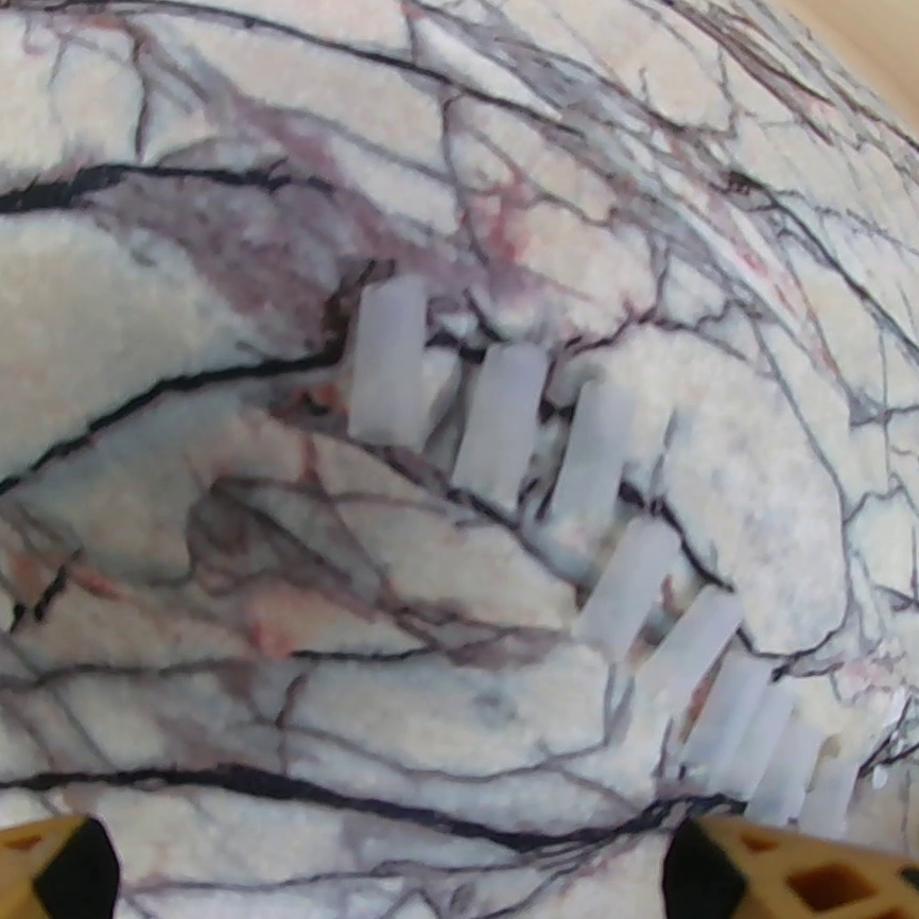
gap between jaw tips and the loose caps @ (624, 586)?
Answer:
Around 0.11 m to the loose caps @ (624, 586).
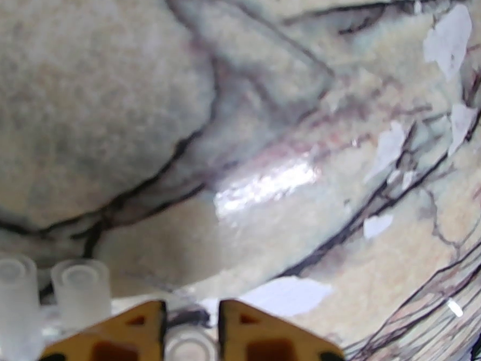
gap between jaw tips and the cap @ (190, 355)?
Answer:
Around 0.03 m to the cap @ (190, 355).
